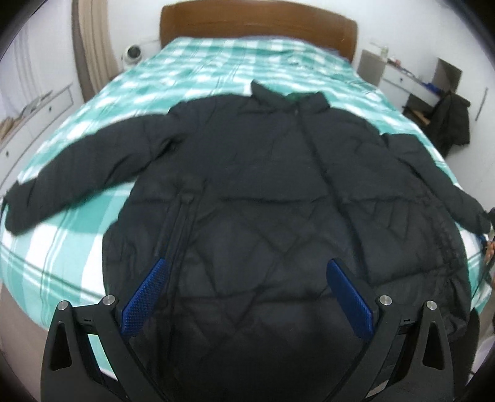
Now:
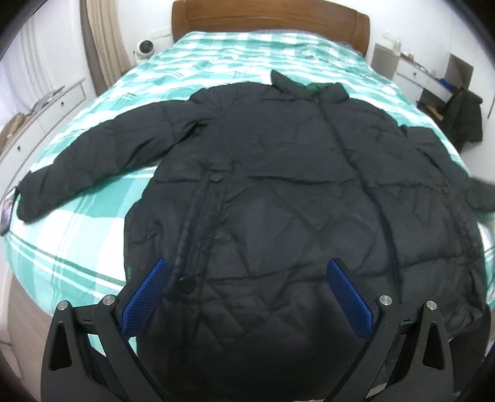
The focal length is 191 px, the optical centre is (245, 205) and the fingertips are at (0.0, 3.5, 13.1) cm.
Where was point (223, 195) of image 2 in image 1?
[193, 216]
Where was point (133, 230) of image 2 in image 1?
[110, 249]
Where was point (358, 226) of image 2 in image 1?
[327, 246]
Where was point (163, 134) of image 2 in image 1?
[141, 150]
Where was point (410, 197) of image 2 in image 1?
[386, 211]
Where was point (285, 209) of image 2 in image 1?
[252, 231]
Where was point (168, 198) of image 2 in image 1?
[142, 219]
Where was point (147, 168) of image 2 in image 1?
[125, 185]
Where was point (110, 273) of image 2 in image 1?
[93, 289]
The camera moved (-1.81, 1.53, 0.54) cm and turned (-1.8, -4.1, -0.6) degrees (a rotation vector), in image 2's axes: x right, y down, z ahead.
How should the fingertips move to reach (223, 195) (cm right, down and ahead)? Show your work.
Match in image 1: (193, 216)
Lens distortion: small
With the camera's turn undone = (193, 216) rotated by (1.8, 4.1, 0.6) degrees = (207, 209)
Shift in x = 207 − 223 = -16 px
Pixels from centre = 207 − 245 = -38 px
Depth = (focal length × move right − pixels from centre × move ahead) ÷ shift = (191 × (-1.81) − (-38) × 0.54) ÷ (-16) = (-345.71 − (-20.52)) ÷ (-16) = -325.19 ÷ (-16) = 20.3 cm
Right of the camera = (x − centre x) × depth ÷ focal length = (223 − 245) × 20.3 ÷ 191 = -2.3 cm
Down from the camera = (y − centre y) × depth ÷ focal length = (195 − 205) × 20.3 ÷ 191 = -1.1 cm
From the fingertips = (right, down, depth) − fingertips = (-2.3, -1.1, 20.3) − (0.0, 3.5, 13.1) = (-2.3, -4.6, 7.2) cm
Is that point where the fingertips would close? no
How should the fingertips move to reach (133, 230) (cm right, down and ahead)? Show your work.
Match in image 1: (110, 249)
Lens distortion: too large to triangulate
Depth ≈ 16.3 cm
Right of the camera ≈ -11.0 cm
Down from the camera ≈ 2.4 cm
From the fingertips = (right, down, depth) − fingertips = (-11.0, 2.4, 16.3) − (0.0, 3.5, 13.1) = (-11.0, -1.1, 3.2) cm
Is that point where the fingertips would close? no
